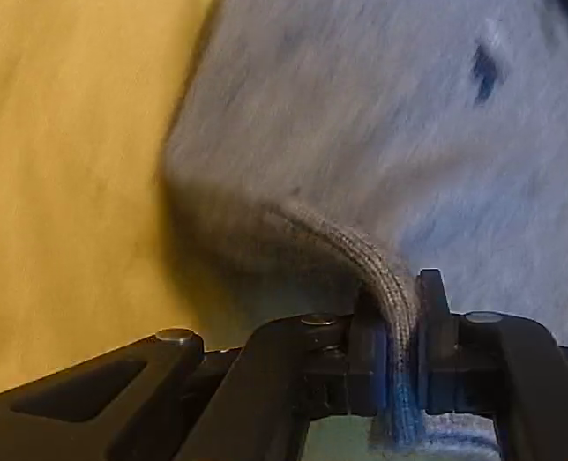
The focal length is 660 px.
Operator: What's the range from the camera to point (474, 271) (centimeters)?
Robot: 26.4
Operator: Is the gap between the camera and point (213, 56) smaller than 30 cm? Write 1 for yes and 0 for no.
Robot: 1
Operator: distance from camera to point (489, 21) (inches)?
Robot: 13.3
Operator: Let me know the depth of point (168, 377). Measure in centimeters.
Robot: 8.6
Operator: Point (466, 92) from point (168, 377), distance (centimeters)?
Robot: 24.5
